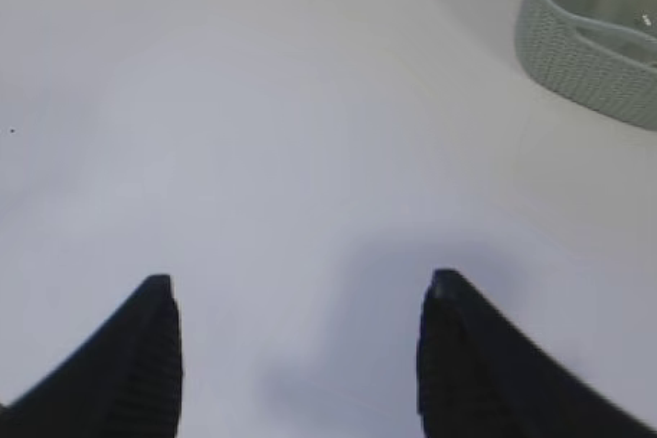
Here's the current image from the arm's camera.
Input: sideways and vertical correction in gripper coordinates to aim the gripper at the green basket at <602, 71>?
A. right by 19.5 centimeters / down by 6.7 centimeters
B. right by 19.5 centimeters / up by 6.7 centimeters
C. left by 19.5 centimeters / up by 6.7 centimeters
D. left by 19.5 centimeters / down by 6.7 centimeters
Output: A
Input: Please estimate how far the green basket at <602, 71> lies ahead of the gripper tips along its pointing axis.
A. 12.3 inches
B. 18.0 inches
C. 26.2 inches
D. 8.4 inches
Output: A
